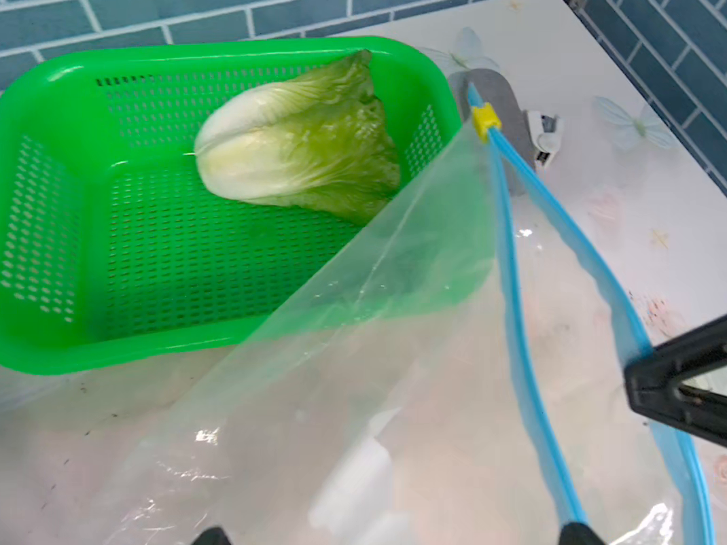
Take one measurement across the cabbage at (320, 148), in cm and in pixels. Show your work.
Actual span ≈ 16.5 cm
Edge pixels: (203, 181), (386, 131)
Span in the image = √((386 - 203)² + (181 - 131)²) = 190 px
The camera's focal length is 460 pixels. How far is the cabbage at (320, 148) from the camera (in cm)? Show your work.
Distance = focal length · actual span / span in the image = 460 · 16.5 / 190 = 39.9 cm
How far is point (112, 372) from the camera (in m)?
0.376
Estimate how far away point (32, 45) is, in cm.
44.7
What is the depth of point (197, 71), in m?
0.403
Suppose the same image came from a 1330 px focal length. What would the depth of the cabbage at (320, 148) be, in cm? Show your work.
Distance = focal length · actual span / span in the image = 1330 · 16.5 / 190 = 115.5 cm
